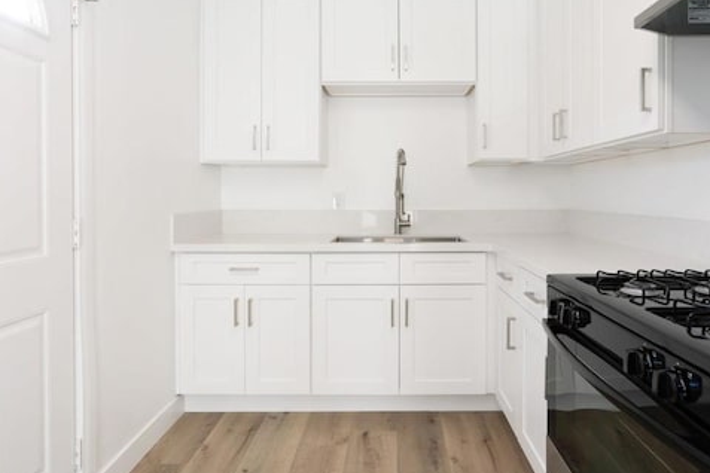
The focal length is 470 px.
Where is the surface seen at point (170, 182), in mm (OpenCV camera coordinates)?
(-903, -275, 2429)

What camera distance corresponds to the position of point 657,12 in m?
1.11

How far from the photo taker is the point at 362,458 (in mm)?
2142

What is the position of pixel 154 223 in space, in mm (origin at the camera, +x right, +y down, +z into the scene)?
(-918, -65, 2289)

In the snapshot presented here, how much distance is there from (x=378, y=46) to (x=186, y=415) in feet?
7.38

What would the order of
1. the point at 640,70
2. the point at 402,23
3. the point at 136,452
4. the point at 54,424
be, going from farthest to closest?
the point at 402,23 → the point at 136,452 → the point at 54,424 → the point at 640,70

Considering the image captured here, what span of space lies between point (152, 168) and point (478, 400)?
6.62 feet

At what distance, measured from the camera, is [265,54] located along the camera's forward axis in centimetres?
269

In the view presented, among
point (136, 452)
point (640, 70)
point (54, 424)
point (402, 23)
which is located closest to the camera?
point (640, 70)

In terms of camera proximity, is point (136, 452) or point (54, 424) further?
point (136, 452)

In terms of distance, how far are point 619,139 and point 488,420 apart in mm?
1576

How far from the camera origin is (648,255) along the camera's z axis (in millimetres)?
1818

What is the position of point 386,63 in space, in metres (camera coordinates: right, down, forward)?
(0.18, -0.99, 2.61)

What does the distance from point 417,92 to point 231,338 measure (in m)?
1.77

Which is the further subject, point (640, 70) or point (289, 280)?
point (289, 280)

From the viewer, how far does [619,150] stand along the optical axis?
1990 millimetres

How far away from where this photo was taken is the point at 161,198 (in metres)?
2.35

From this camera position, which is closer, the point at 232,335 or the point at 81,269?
the point at 81,269

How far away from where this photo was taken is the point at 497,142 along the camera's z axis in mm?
2595

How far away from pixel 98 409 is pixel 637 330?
6.21 feet

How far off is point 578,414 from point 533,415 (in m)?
0.63

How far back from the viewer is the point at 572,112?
200cm

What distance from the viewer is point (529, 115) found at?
2.56 meters
